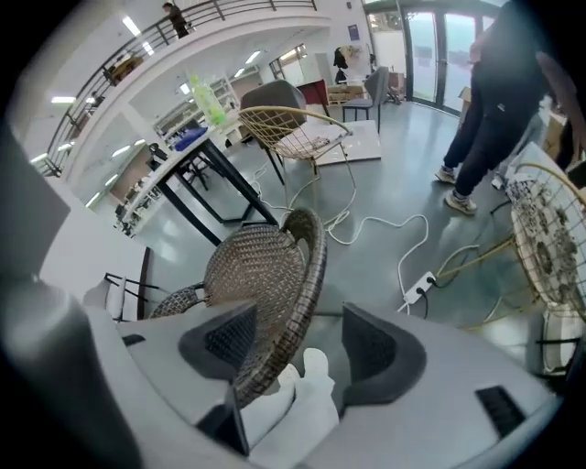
(1) The power strip at 421,284 is how far from the camera, in cm?
Solution: Estimated at 56 cm.
(2) Judging from the image, how far is the power strip at 421,284 from the surface at 189,123, in cm?
Solution: They're about 175 cm apart.
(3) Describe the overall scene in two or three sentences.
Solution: This is a bright indoor space with a smooth grey floor, several chairs, a table with black legs and white cables running across the floor. A person in dark clothes stands on the right, near glass doors. A balcony with a railing runs along the upper left, and the gripper's jaws are at the bottom of the view.
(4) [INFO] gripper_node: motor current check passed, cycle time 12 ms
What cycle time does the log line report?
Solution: 12 ms
(5) What's nearer the camera in this picture, the surface at 339,276 or the surface at 211,190?
Solution: The surface at 339,276, it seems.
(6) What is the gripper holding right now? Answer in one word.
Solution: Nothing
(7) Tell which is farther away: the surface at 384,201 or the surface at 396,278.
Solution: The surface at 384,201 is the more distant one.
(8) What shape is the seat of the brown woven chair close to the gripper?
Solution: Rounded, like a shallow bowl
